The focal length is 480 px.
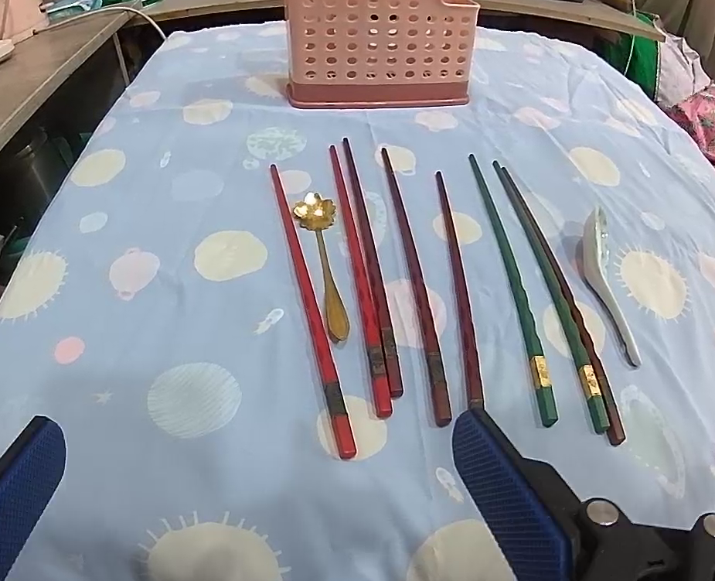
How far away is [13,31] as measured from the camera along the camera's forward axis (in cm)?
54.2

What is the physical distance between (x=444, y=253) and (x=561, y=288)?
0.082 meters

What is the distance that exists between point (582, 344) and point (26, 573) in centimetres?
31.7

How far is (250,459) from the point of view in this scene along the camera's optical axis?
208 millimetres

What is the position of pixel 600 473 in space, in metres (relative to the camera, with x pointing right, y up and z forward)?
(0.130, -0.092, 0.210)

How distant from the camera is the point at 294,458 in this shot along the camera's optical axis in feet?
0.692

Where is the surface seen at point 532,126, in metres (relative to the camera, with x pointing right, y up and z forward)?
(0.179, 0.156, 0.428)

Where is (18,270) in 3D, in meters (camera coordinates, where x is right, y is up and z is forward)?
(-0.241, 0.013, 0.279)

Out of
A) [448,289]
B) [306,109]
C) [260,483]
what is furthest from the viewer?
[306,109]

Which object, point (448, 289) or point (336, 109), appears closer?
point (448, 289)

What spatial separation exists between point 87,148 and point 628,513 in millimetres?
505

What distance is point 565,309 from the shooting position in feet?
0.903

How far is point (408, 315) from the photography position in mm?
273

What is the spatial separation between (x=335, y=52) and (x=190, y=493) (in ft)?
1.221

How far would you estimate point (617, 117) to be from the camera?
0.475 metres

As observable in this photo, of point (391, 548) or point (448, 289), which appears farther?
point (448, 289)

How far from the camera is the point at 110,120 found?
41.4cm

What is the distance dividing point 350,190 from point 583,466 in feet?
0.797

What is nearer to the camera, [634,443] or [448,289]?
[634,443]

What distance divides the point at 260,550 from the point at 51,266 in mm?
238

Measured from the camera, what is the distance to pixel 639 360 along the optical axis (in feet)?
0.825

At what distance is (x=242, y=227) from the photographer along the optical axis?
314mm

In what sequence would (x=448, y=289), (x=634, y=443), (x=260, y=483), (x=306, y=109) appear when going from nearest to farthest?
(x=260, y=483)
(x=634, y=443)
(x=448, y=289)
(x=306, y=109)
